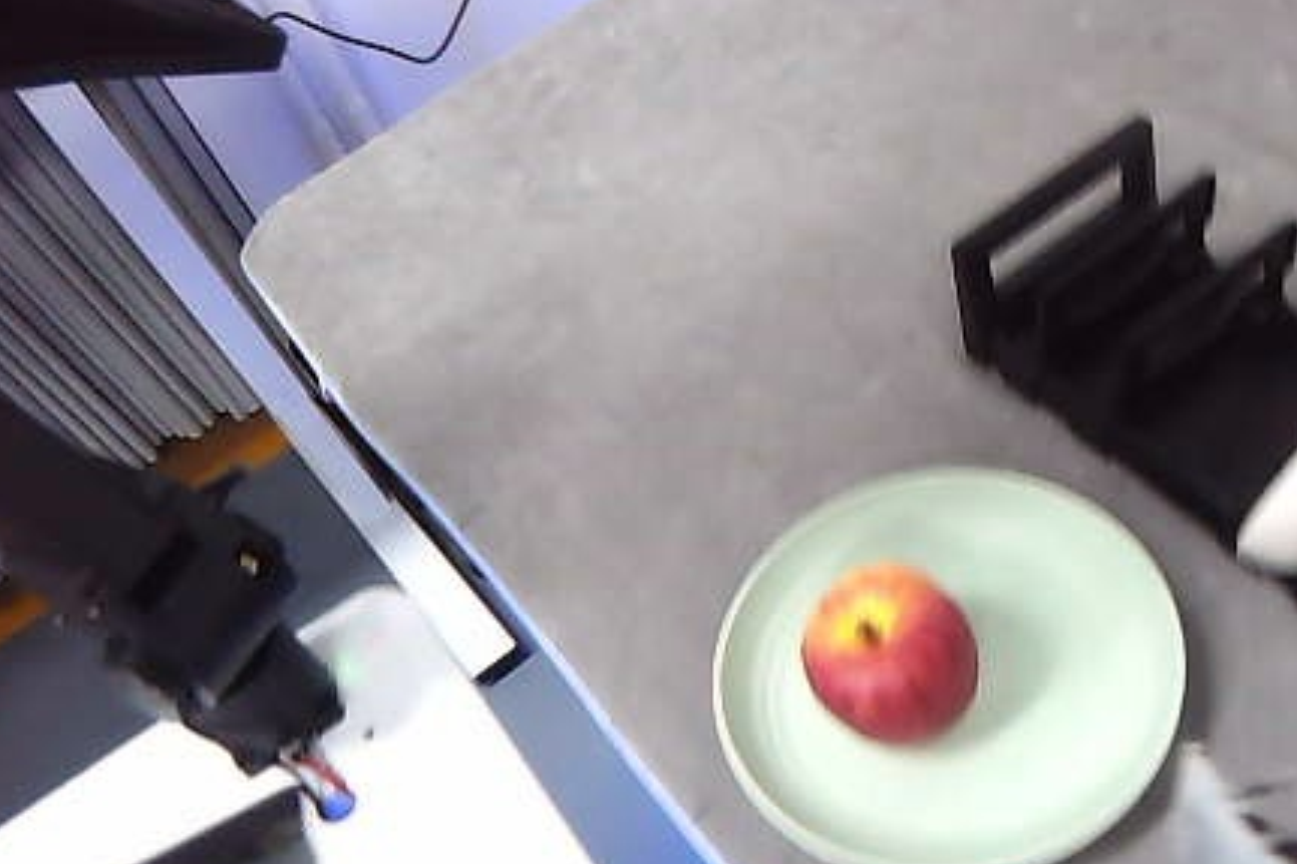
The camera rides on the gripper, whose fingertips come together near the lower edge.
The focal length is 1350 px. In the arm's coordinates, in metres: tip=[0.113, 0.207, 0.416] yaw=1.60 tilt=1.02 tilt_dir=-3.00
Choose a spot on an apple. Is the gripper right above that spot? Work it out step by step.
Apple: at (886, 651)
Where the gripper would land: below the picture
Offset right in the picture ≈ -0.006 m
Offset up in the picture ≈ 0.234 m
Picture right, in the arm's axes = (cos(yaw), sin(yaw)) = (cos(1.60), sin(1.60)) = (-0.029, 1.000)
Picture up, in the arm's axes = (-sin(yaw), cos(yaw)) = (-1.000, -0.029)
Move = offset right * picture right + offset up * picture up = -0.006 * (-0.029, 1.000) + 0.234 * (-1.000, -0.029) = (-0.234, -0.013) m
Target = tip + move = (0.113, 0.207) + (-0.234, -0.013) = (-0.121, 0.194) m
Length of the move = sqrt((-0.234)^2 + (-0.013)^2) = 0.234 m
Lined up (within 0.02 m)? 0.234 >= 0.02, so no
